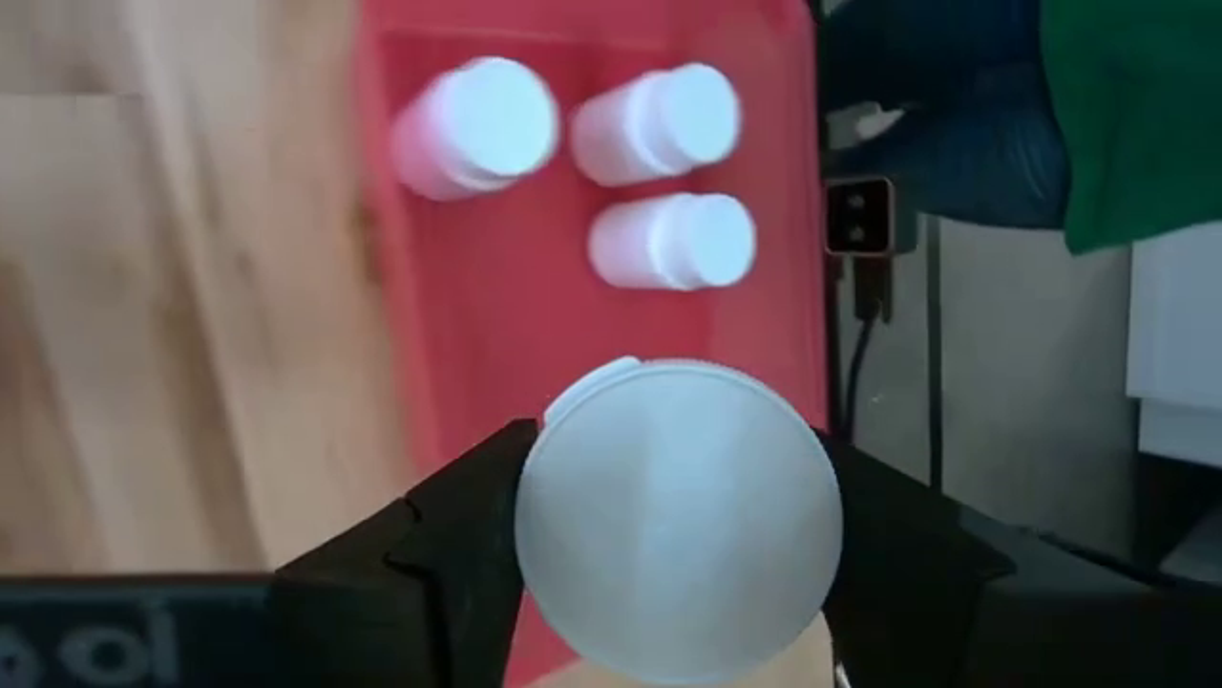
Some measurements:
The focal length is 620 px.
First claim: the white cap at column 676, row 526 is closer to the camera than the white bottle at column 655, row 130. Second claim: the white bottle at column 655, row 130 is closer to the camera than the white cap at column 676, row 526. Which should be accepted, the second claim or the first claim? Answer in JSON.
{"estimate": "the first claim"}
Would the white cap at column 676, row 526 need a longer hook than the white bottle at column 655, row 130 to pull it in to the camera? Answer in JSON.
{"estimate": "no"}
Should the camera pan right to bring the green shirt at column 1131, row 48 to the centre of the shot? Answer in JSON.
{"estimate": "yes"}
